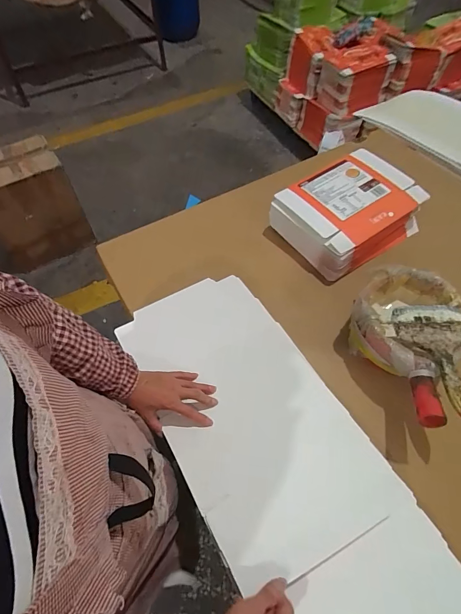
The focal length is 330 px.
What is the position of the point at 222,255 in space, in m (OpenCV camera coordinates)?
(-0.021, -0.128, 0.866)

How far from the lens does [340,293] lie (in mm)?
766

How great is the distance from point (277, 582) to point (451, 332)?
0.466 metres

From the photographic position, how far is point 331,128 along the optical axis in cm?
216.6

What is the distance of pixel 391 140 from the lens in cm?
110.2

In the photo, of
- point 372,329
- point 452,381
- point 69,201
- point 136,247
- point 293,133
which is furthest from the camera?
point 293,133

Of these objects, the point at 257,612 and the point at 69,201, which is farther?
the point at 69,201

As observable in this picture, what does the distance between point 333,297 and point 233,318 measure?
23.3cm

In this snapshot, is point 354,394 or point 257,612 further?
point 354,394

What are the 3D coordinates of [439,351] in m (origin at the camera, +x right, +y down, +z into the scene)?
(0.340, 0.075, 0.551)

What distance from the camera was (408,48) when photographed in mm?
2024

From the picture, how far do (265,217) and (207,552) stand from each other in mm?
1098

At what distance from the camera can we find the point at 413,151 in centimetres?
105.9

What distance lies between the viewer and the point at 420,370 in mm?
546

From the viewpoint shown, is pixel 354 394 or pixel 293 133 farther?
pixel 293 133

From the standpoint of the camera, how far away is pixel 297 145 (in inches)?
99.54

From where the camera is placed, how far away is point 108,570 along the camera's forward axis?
241 millimetres

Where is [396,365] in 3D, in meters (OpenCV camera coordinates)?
(0.281, 0.102, 0.572)

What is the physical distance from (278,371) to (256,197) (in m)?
0.473

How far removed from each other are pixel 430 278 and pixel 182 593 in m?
1.164

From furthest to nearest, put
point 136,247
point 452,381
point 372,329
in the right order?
point 136,247 → point 372,329 → point 452,381

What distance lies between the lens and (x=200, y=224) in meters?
0.896

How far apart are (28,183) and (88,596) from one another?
178.8 cm
